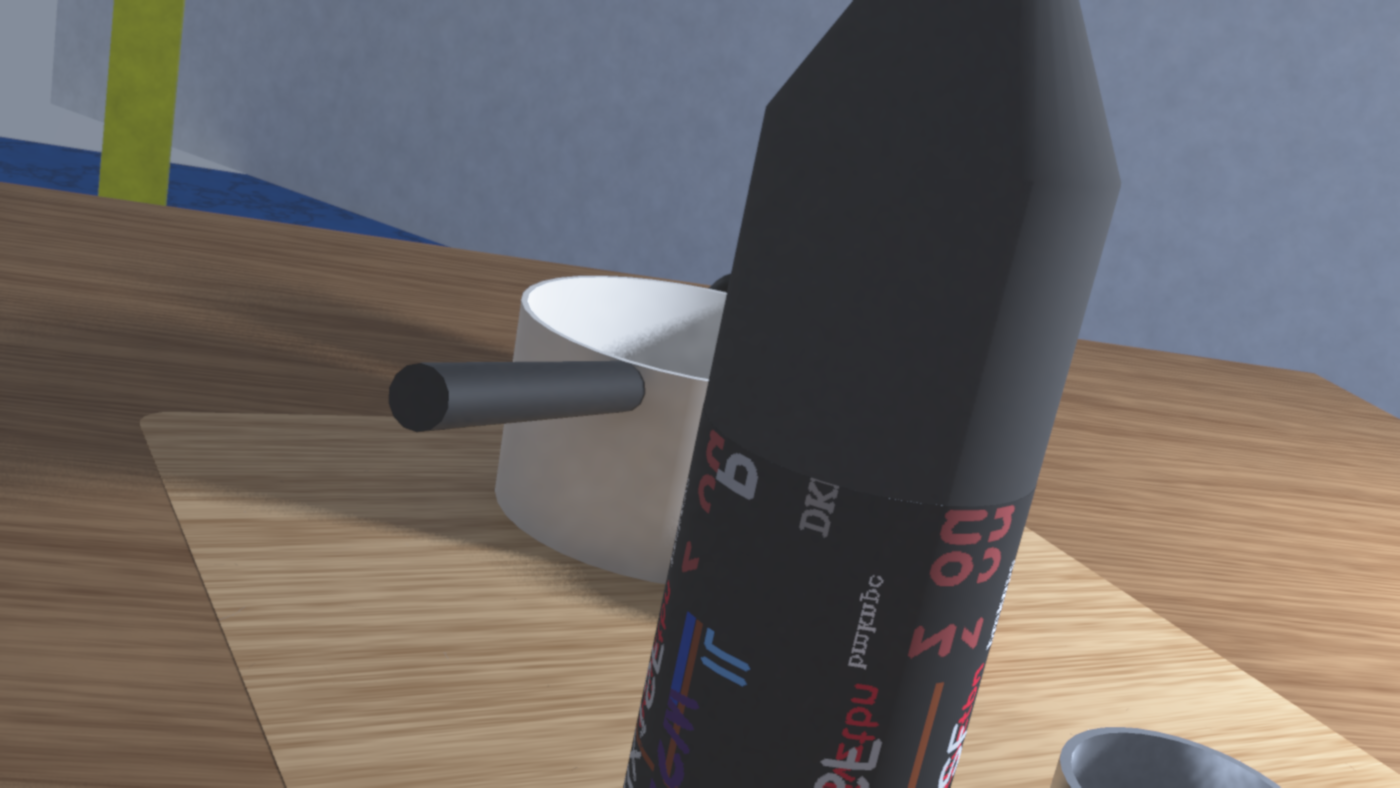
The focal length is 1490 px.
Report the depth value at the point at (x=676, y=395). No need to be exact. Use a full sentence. From where the picture was taken, the point at (x=676, y=395) is about 62 cm away.
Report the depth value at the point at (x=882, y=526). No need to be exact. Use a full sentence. From where the picture was taken, the point at (x=882, y=526) is about 35 cm away.
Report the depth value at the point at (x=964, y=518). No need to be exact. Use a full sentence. From where the picture was taken, the point at (x=964, y=518) is about 35 cm away.
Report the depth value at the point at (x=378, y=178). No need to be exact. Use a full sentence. From where the picture was taken, the point at (x=378, y=178) is about 456 cm away.
